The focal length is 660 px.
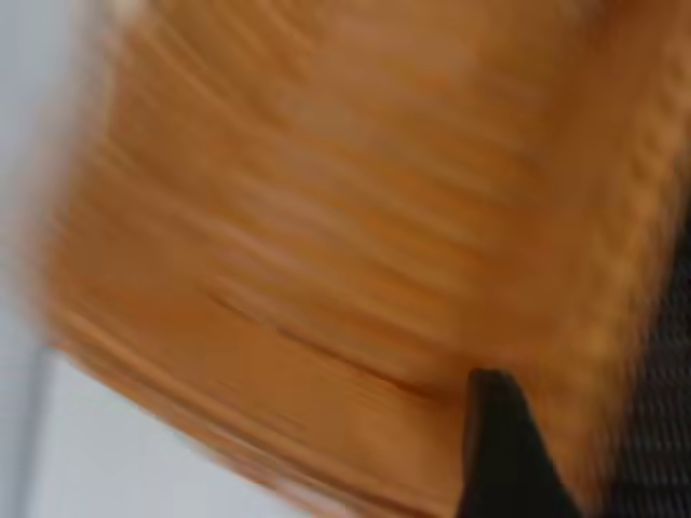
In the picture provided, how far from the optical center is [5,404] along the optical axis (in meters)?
0.464

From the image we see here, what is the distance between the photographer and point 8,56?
0.435 metres

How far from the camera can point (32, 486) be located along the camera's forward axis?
47.7 centimetres

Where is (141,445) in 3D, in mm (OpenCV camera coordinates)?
(-147, 125, 465)

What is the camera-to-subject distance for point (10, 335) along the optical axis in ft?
1.512

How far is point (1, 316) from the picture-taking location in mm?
453

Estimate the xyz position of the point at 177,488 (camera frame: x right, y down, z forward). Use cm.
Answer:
(-11.9, 15.1, 45.3)

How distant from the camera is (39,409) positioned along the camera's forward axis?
48.6cm

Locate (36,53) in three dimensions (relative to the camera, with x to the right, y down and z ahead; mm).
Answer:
(-210, -142, 443)

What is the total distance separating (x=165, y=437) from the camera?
1.509ft

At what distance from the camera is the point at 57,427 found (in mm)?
483

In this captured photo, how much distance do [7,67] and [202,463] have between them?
0.956 ft

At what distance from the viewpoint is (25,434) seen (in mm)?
477
